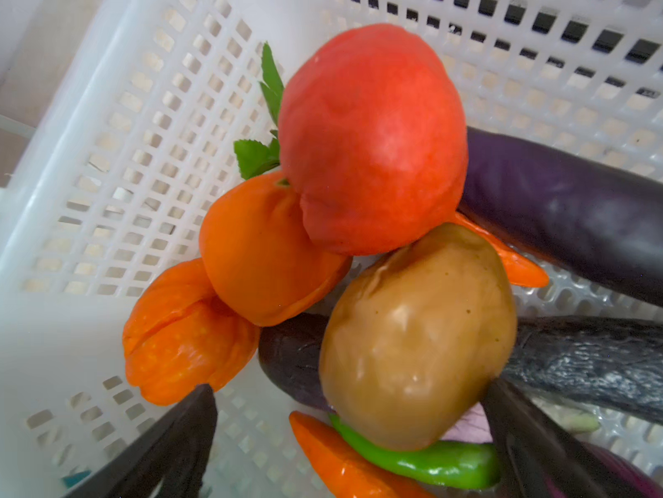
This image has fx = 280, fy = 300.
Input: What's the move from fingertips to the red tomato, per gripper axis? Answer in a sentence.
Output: Move the gripper 0.3 in right, 3.0 in up and 0.7 in forward.
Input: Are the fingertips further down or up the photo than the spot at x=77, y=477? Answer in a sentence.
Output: In the photo, the fingertips appear further up.
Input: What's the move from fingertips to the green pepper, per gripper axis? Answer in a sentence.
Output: Move the gripper 1.6 in right, 2.6 in down and 0.5 in forward.
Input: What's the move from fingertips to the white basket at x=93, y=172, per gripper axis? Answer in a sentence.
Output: Move the gripper 4.7 in left, 2.1 in up and 2.8 in forward.
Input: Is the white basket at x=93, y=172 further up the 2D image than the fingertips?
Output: Yes.
